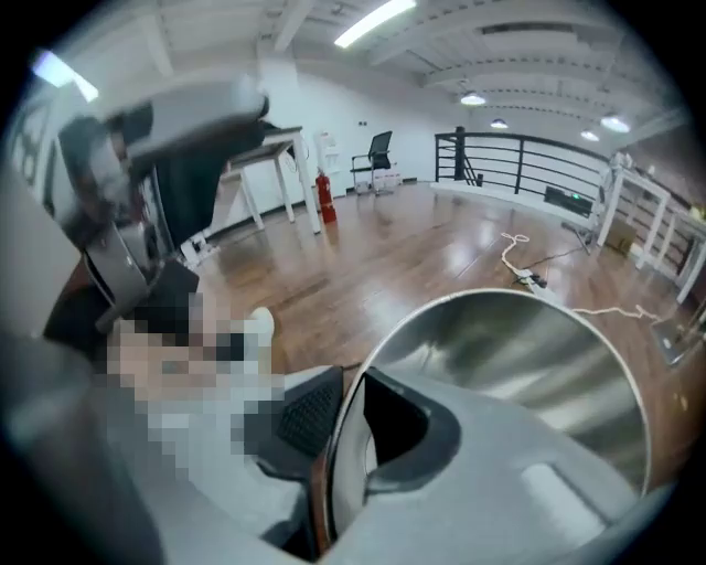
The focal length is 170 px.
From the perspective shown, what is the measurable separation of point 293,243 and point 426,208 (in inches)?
49.60

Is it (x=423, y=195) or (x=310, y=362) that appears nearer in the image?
(x=310, y=362)

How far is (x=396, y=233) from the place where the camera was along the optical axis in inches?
40.05

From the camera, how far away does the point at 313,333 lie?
1.609 feet

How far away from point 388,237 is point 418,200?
1232 mm

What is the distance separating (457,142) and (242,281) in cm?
423.9

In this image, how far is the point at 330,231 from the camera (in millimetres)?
1239

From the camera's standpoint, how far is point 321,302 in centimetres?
59.9

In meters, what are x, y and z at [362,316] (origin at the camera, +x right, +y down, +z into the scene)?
(0.021, 0.103, 0.519)

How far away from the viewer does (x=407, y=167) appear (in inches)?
139.24

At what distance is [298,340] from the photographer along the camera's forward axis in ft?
1.563

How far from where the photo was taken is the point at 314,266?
822 millimetres

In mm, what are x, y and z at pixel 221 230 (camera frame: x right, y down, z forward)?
(-2054, -817, 2066)

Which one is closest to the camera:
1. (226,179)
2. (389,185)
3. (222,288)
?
(222,288)

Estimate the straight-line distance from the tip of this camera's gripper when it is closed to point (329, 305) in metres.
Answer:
0.486

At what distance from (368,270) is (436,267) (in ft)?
0.956

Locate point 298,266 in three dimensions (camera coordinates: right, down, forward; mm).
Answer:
(-306, -91, 856)

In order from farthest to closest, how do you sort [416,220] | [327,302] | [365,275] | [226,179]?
1. [226,179]
2. [416,220]
3. [365,275]
4. [327,302]

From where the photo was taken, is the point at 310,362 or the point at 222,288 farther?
the point at 222,288

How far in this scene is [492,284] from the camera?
53.1cm

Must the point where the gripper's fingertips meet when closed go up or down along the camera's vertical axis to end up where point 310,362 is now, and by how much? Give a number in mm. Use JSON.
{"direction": "down", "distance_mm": 158}

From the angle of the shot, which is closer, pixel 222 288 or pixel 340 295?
pixel 340 295

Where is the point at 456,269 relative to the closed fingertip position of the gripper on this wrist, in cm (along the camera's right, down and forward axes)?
(42.8, -11.1, 52.9)

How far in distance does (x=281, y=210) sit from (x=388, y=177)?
2.305m

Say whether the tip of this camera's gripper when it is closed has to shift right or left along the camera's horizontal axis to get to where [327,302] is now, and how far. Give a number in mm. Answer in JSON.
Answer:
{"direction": "left", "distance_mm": 97}

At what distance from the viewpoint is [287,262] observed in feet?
3.009

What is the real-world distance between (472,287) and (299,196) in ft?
9.164
